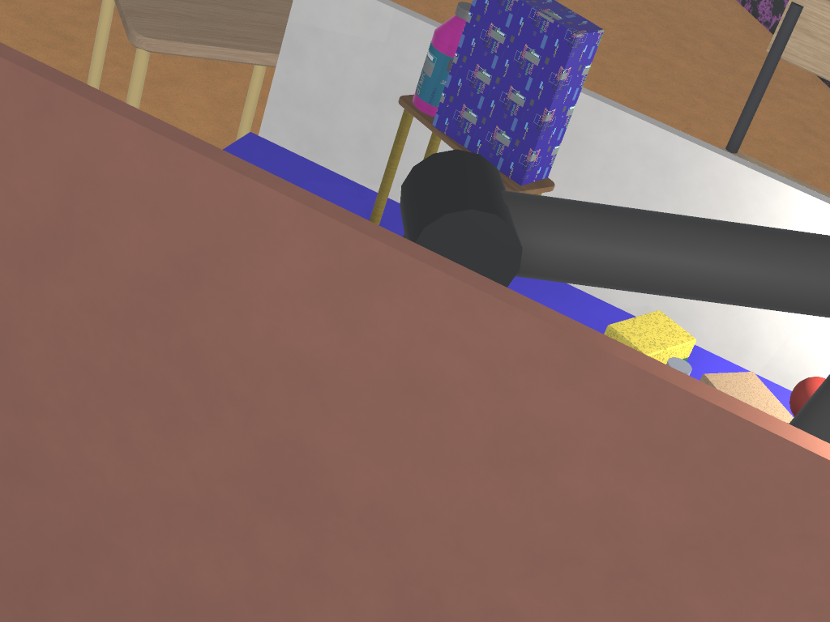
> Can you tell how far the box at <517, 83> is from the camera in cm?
188 centimeters
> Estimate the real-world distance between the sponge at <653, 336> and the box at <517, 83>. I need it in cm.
40 centimeters
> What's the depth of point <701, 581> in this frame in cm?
108 centimeters
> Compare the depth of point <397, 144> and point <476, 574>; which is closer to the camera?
point <476, 574>
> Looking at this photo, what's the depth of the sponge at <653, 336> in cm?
201 centimeters
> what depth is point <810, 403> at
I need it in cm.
156 centimeters
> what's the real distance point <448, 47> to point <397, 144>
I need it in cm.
16 centimeters
